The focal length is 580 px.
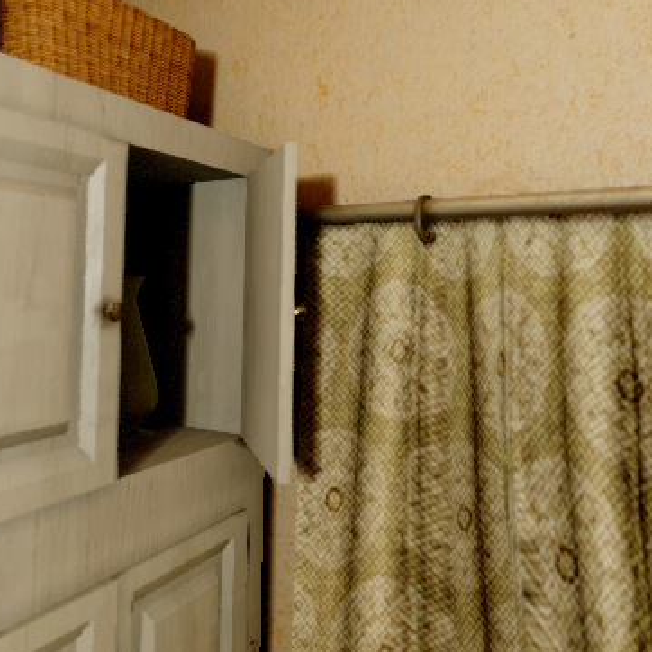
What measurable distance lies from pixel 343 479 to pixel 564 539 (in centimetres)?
33

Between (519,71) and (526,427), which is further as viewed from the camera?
(519,71)

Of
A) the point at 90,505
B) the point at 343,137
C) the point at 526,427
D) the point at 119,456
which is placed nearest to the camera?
the point at 526,427

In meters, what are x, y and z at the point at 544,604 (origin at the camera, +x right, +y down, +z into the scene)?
(0.26, 0.33, 0.71)

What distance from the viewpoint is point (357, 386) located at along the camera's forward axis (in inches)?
34.9

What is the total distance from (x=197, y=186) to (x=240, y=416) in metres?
0.42

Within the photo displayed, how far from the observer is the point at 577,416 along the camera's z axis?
72 centimetres

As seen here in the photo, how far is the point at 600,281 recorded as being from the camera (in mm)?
703

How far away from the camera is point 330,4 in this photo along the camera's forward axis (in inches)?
39.3

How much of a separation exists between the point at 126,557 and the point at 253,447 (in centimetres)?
21

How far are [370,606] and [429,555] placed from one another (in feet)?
0.38

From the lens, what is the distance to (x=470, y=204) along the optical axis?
75 centimetres

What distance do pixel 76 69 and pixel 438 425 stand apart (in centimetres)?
73

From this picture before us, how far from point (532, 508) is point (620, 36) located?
2.16 ft

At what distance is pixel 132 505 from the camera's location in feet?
2.72

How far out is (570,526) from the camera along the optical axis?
718 millimetres

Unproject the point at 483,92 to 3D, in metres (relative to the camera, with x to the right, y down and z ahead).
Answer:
(0.25, -0.37, 0.86)

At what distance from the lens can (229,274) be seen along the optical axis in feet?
3.37

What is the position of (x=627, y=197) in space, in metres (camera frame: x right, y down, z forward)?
(0.36, -0.15, 0.64)

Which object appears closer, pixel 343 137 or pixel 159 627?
pixel 159 627

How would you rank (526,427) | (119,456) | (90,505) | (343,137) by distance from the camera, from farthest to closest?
(343,137)
(119,456)
(90,505)
(526,427)

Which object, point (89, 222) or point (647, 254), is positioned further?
point (89, 222)

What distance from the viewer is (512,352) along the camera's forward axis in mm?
732
